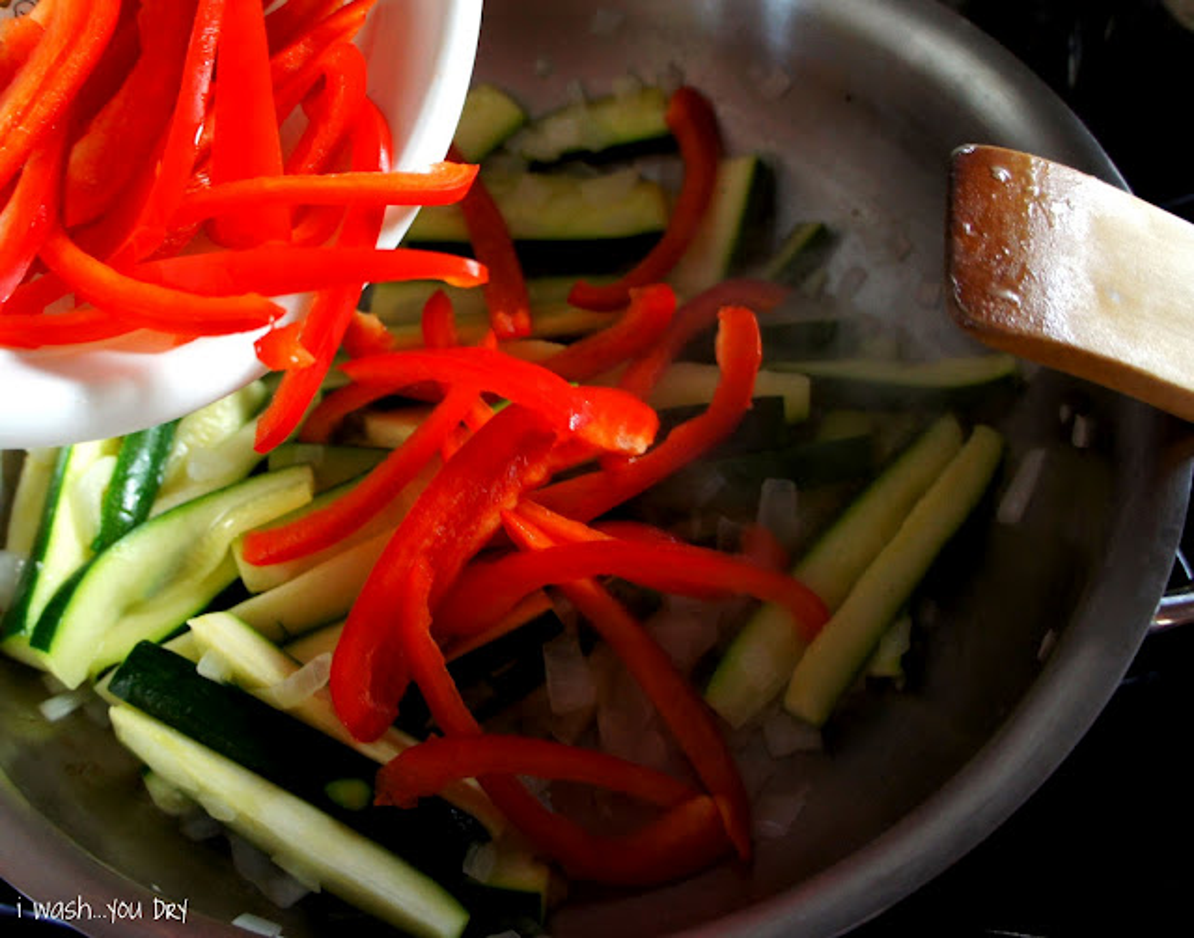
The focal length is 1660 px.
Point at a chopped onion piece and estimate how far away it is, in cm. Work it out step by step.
Location: (265, 873)
Edge pixels: (228, 840), (297, 899)
Apparent size = √((297 - 228)² + (899 - 840)²) = 91 px
True size ≈ 1.8 cm
Distance from the camera = focal length · true size / apparent size = 1660 · 1.8 / 91 = 32.8 cm
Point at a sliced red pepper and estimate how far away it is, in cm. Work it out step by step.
Location: (629, 565)
Edge pixels: (458, 584), (812, 592)
Apparent size = √((812 - 458)² + (592 - 584)²) = 354 px
True size ≈ 7.2 cm
Distance from the camera = focal length · true size / apparent size = 1660 · 7.2 / 354 = 33.8 cm
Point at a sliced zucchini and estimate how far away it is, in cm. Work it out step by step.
Location: (312, 709)
Edge pixels: (193, 620), (502, 828)
Apparent size = √((502 - 193)² + (828 - 620)²) = 372 px
True size ≈ 7.6 cm
Distance from the camera = focal length · true size / apparent size = 1660 · 7.6 / 372 = 33.9 cm
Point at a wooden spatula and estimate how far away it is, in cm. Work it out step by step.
Location: (1071, 275)
Edge pixels: (950, 178), (1193, 370)
Apparent size = √((1193 - 950)² + (370 - 178)²) = 310 px
True size ≈ 5.8 cm
Distance from the camera = focal length · true size / apparent size = 1660 · 5.8 / 310 = 31.1 cm
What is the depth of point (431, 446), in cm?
35.2
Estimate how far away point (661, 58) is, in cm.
42.2
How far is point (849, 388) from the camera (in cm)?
37.8
